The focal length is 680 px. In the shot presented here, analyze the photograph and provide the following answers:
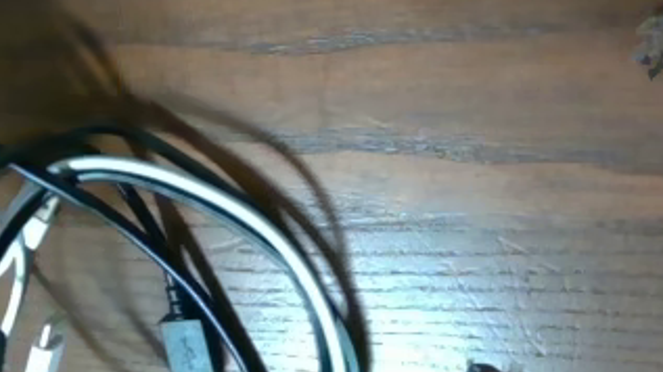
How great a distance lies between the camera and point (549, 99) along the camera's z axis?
166 mm

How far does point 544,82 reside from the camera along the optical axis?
16.5 cm

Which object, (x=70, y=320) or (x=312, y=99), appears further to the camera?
(x=70, y=320)

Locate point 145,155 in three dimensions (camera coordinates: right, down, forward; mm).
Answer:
(-55, -9, 196)

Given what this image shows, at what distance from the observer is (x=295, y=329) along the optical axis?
0.650 feet

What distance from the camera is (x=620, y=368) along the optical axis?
0.581ft

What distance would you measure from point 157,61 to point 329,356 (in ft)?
0.320

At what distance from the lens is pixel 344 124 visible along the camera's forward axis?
0.589 ft

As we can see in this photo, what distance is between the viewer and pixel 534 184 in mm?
171

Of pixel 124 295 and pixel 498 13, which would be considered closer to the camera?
pixel 498 13

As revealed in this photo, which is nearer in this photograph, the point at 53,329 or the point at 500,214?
the point at 500,214

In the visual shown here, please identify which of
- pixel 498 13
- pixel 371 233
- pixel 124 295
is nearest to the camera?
pixel 498 13

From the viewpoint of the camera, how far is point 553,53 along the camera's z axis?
0.163 metres

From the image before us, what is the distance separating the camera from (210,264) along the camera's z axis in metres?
0.200

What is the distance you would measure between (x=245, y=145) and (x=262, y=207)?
18mm

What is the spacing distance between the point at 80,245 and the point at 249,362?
0.217 ft

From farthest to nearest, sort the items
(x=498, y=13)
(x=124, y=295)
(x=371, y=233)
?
(x=124, y=295), (x=371, y=233), (x=498, y=13)

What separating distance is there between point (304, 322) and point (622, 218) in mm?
87

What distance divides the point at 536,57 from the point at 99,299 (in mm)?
149

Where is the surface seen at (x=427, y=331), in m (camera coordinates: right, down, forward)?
(0.025, 0.039, 0.188)

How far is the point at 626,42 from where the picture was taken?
159 millimetres

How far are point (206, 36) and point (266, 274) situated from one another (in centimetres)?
7.0

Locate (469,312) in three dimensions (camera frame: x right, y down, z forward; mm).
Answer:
(35, 33, 183)
